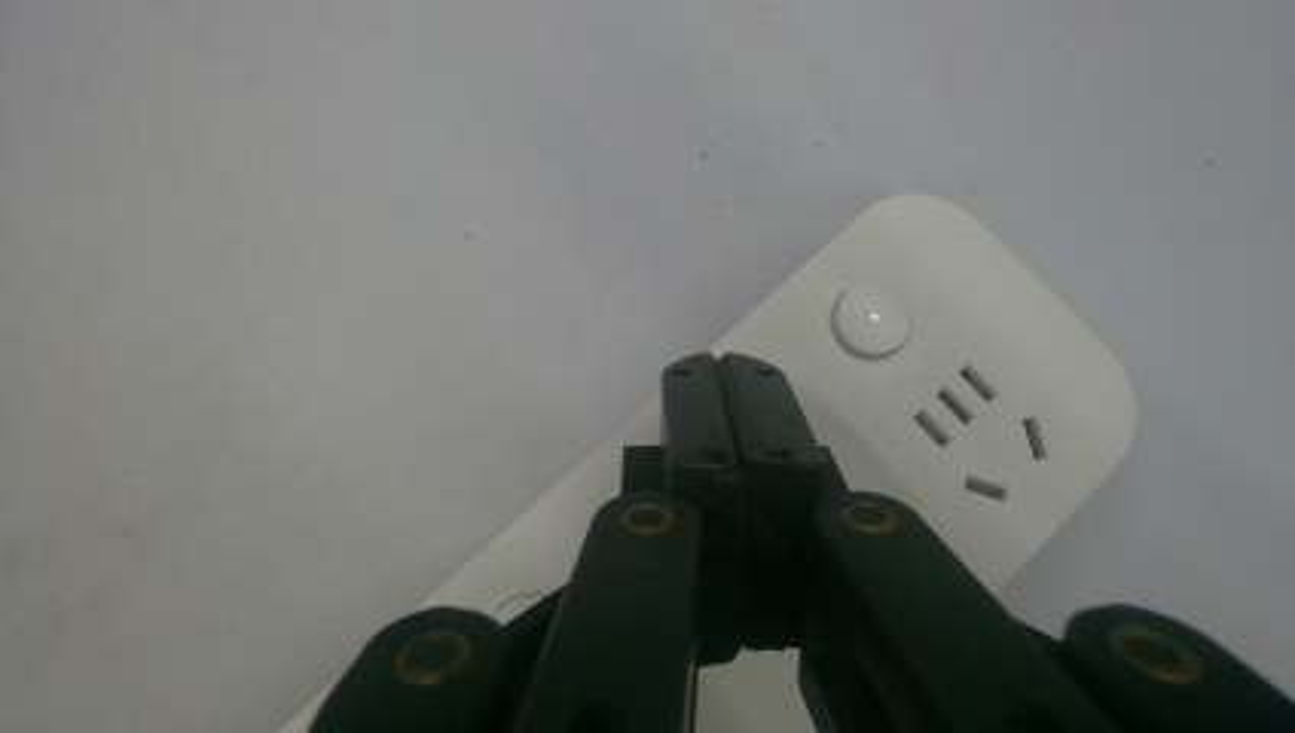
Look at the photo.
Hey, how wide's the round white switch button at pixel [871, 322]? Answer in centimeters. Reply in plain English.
The width across the round white switch button at pixel [871, 322] works out to 1.5 cm.
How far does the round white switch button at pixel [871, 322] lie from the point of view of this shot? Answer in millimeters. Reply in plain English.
The z-distance from the camera to the round white switch button at pixel [871, 322] is 128 mm.
